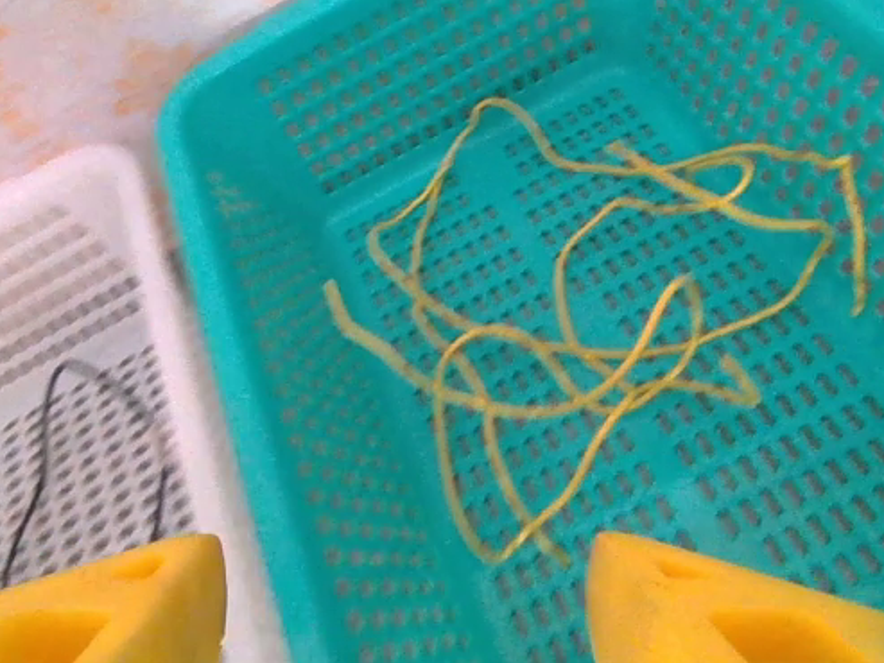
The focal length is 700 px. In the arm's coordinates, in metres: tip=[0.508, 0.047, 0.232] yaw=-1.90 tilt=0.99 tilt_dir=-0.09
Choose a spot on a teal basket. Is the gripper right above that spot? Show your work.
Teal basket: pixel (235, 416)
Spot straight below the gripper: (590, 637)
Gap right in the image ≈ -0.099 m
Gap up in the image ≈ 0.066 m
Image right, in the arm's axes = (cos(yaw), sin(yaw)) = (cos(-1.90), sin(-1.90)) = (-0.323, -0.946)
Image up, in the arm's axes = (-sin(yaw), cos(yaw)) = (0.946, -0.323)
Move = gap right × image right + gap up × image up = -0.099 × (-0.323, -0.946) + 0.066 × (0.946, -0.323) = (0.094, 0.072) m
Goal = tip + move = (0.508, 0.047) + (0.094, 0.072) = (0.602, 0.119) m
Distance to move = √(0.094² + 0.072²) = 0.118 m
Lined up (within 0.02 m)? 0.118 ≥ 0.02, so no
